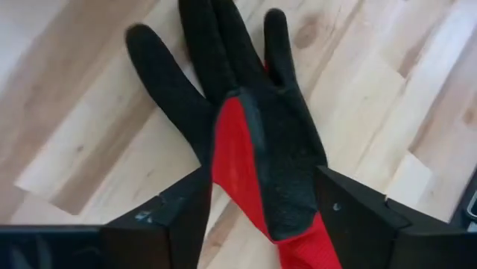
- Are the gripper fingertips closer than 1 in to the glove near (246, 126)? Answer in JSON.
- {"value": false}
